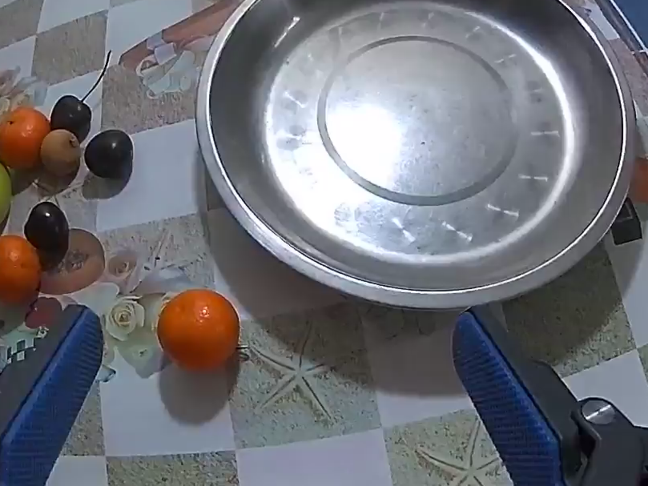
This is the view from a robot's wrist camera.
Not the length, the width: how wide is the orange at <198, 330>? Round it. Reply in plain English. 4 centimeters, roughly.
Along the viewing direction, how far away is the tangerine at <11, 265>? Round it. Reply in plain English. Looks like 23 centimeters.
please estimate depth for the orange at <198, 330>
Round it. Reply in plain English. 20 centimeters or so.
